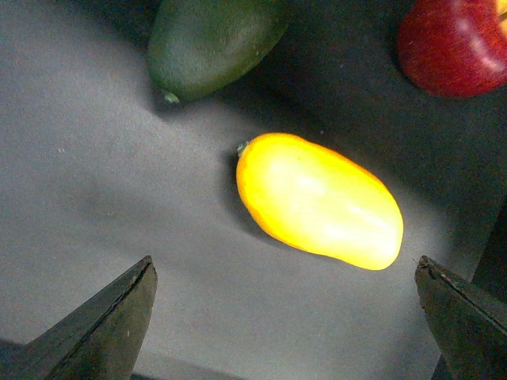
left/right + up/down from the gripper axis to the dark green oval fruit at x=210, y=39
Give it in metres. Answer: 0.028 to the left, 0.059 up
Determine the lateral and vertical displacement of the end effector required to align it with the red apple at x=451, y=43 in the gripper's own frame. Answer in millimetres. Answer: 105 to the right, 55 up
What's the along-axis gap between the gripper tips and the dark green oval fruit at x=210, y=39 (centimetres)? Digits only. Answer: 8.1
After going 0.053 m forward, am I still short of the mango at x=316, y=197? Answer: yes
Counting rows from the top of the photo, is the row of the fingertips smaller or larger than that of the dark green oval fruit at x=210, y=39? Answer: larger
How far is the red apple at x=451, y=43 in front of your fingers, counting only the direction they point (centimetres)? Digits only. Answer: 12.4
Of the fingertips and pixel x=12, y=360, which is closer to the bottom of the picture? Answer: pixel x=12, y=360
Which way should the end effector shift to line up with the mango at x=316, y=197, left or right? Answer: right
